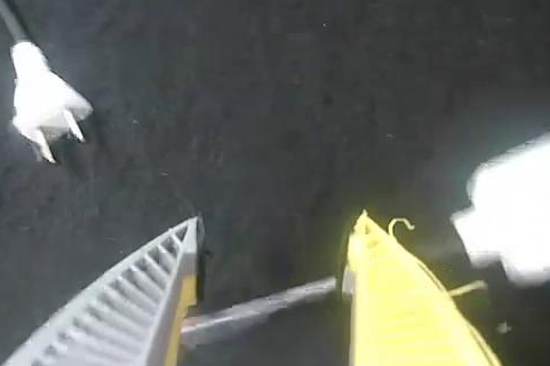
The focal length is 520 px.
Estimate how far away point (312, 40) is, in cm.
18.2
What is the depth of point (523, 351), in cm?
13.4
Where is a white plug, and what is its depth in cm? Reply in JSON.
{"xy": [48, 108], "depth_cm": 19.7}
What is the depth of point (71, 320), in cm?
9.2
